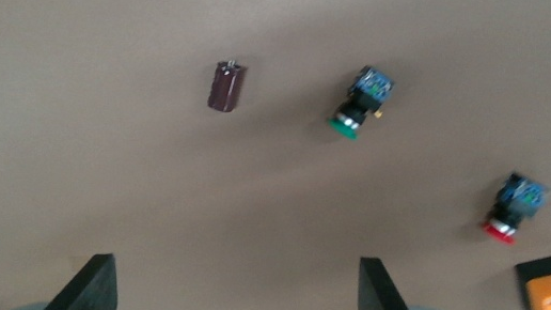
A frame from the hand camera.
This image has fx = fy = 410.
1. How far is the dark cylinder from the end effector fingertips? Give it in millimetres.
304
